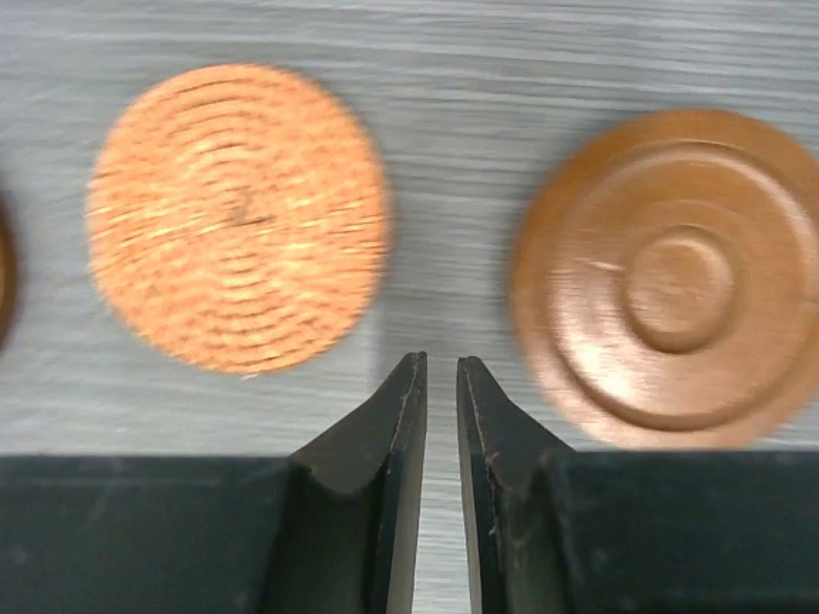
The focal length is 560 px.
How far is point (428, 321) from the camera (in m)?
0.187
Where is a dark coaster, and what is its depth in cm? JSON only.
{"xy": [687, 275], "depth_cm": 17.6}
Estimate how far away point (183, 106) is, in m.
0.175
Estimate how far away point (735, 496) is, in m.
0.032
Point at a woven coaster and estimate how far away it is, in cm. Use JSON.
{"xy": [238, 215], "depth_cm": 17.7}
